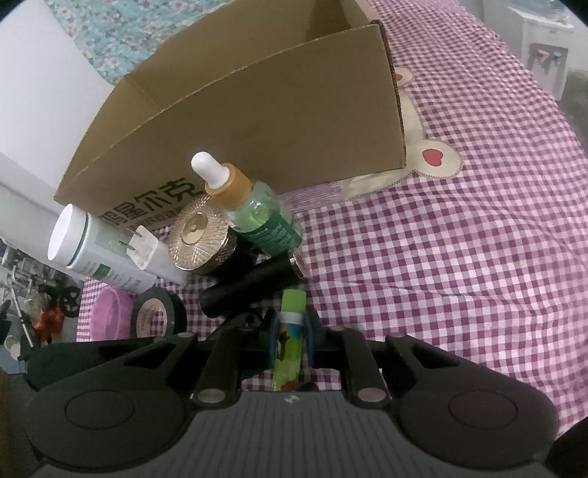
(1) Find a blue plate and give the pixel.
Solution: Not visible.
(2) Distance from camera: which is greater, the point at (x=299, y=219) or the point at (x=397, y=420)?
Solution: The point at (x=299, y=219).
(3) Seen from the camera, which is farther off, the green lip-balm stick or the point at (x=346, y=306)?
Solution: The point at (x=346, y=306).
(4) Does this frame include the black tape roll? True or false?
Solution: True.
